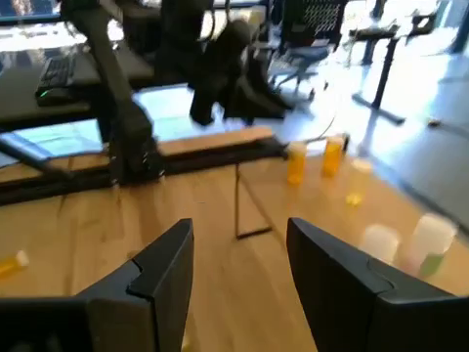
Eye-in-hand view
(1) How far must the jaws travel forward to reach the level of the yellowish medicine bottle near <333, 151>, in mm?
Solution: Roughly 354 millimeters ahead of the tips.
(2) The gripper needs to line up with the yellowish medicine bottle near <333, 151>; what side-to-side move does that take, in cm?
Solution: Something like 16.2 centimeters to the right.
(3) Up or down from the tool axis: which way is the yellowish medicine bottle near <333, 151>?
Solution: Go down.
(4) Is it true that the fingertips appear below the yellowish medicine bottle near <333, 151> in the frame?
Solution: Yes.
